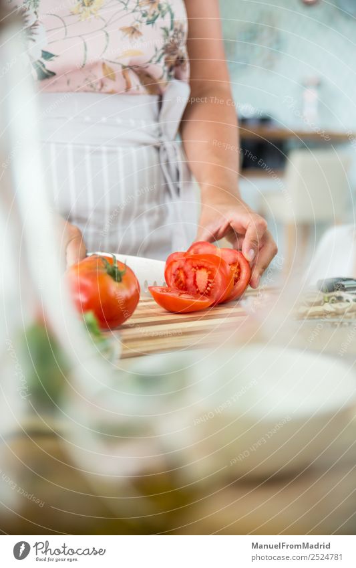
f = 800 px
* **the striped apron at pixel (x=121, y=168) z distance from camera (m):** 1.022
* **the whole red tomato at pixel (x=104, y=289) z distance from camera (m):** 0.897
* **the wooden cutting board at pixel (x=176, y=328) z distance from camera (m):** 0.920
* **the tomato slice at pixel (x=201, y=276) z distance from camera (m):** 0.977
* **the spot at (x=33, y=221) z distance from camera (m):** 0.911
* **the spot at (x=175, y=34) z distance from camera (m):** 0.997
